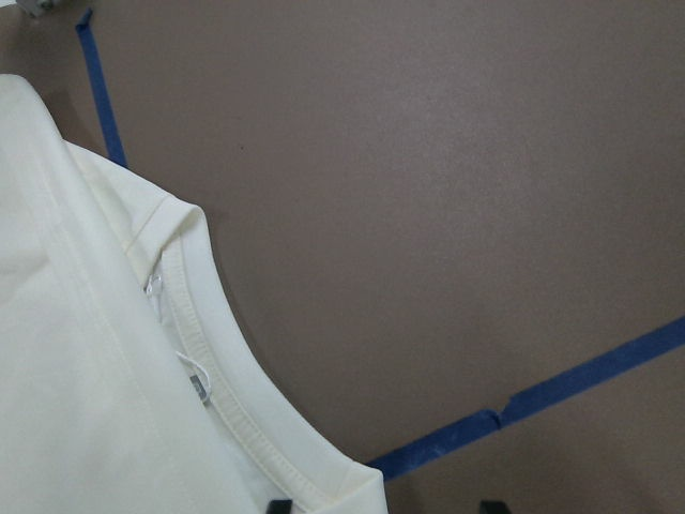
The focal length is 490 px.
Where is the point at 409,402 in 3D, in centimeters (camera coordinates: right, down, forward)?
(2.9, 6.4, 21.7)

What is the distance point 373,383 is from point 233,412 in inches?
2.61

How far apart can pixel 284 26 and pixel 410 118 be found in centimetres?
11.0

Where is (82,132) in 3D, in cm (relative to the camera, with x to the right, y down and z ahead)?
(-16.8, -7.9, 31.8)

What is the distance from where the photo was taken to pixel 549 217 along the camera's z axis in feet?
0.76

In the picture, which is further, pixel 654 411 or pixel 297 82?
pixel 297 82

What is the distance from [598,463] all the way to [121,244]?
256 mm

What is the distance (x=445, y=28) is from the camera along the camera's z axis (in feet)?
0.93

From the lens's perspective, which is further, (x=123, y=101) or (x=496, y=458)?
(x=123, y=101)

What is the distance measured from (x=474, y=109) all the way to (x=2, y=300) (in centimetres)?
28.1

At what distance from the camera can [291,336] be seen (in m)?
0.24

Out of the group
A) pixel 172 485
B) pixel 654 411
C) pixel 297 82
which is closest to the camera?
pixel 654 411

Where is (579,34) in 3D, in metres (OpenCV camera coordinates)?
(0.125, -0.117, 0.261)

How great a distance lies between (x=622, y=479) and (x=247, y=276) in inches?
7.33

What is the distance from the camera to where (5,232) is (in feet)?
0.96

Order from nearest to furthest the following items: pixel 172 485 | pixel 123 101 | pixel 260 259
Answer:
pixel 172 485, pixel 260 259, pixel 123 101

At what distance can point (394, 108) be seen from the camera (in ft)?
0.89

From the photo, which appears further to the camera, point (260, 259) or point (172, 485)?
point (260, 259)

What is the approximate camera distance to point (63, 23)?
357 millimetres

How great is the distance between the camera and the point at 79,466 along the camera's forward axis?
235 millimetres

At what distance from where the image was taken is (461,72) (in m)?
0.27

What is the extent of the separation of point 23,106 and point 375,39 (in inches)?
9.10

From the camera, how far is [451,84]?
0.27 meters
